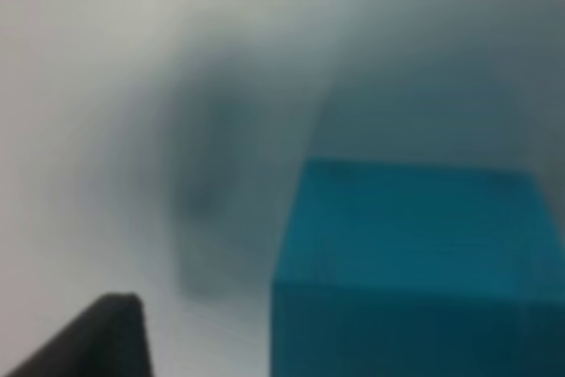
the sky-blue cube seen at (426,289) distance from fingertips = 28 mm
